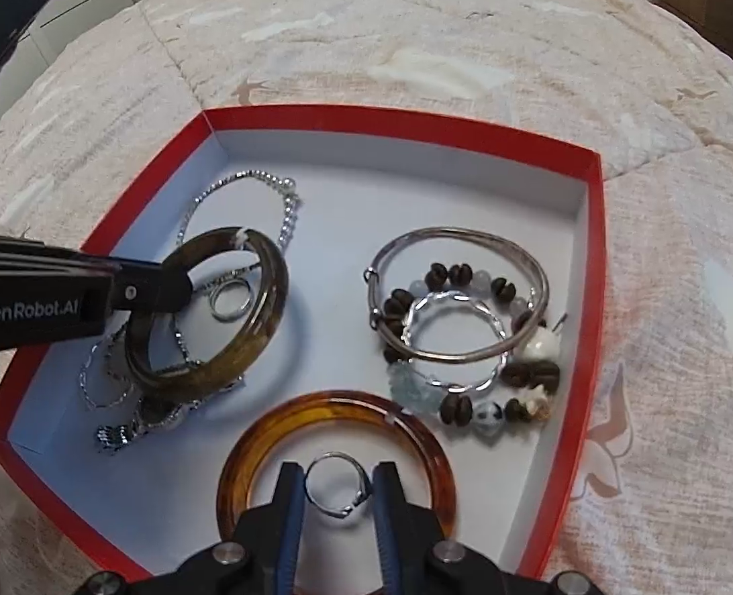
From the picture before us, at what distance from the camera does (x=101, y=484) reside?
12.7 cm

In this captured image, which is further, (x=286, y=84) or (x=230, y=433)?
(x=286, y=84)

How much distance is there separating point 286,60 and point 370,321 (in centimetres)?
28.9

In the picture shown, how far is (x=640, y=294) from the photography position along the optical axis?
13.5 centimetres

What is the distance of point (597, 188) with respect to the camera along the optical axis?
0.136m

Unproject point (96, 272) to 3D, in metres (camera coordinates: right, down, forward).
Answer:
(-0.078, -0.011, 0.103)

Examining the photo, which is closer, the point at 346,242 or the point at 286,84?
the point at 346,242

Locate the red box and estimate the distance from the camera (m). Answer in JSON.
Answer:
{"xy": [590, 318], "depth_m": 0.112}

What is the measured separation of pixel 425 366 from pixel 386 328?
1.9cm

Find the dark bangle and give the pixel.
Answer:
[211, 311]

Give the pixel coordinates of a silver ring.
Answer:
[338, 485]

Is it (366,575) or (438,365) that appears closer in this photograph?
(366,575)

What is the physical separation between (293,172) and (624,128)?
200 millimetres

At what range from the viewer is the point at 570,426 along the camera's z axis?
97 millimetres

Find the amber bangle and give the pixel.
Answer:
(338, 412)

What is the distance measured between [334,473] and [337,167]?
0.148 m

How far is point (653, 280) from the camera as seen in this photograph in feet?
0.449

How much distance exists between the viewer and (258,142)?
0.212m

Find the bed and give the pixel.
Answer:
[680, 519]

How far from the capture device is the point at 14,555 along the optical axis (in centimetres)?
10.0

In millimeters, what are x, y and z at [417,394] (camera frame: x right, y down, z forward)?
(17, 31, 130)

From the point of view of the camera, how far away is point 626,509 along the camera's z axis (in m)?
0.094
